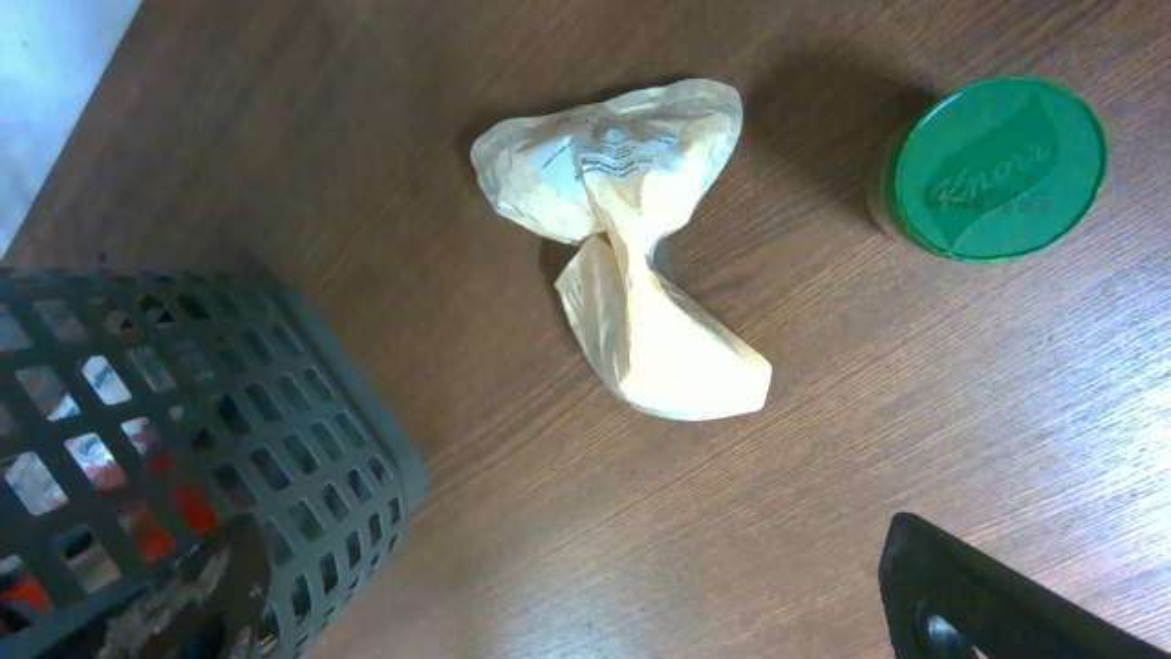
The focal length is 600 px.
[request] Does the green-lidded jar fit in 4.8 centimetres of space side to side?
[reply] No
[request] depth check: the pale bag vs the green-lidded jar, which is farther
[reply] The pale bag
